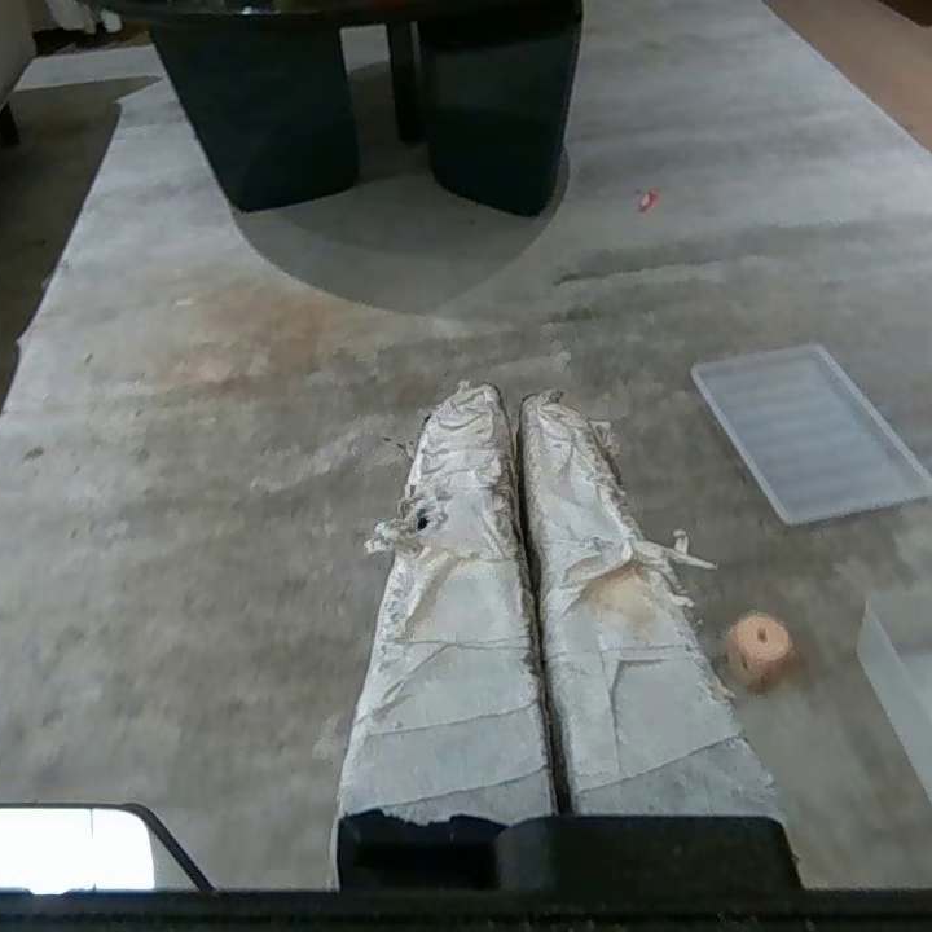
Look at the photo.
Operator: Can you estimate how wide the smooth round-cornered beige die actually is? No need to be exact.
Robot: 7 cm
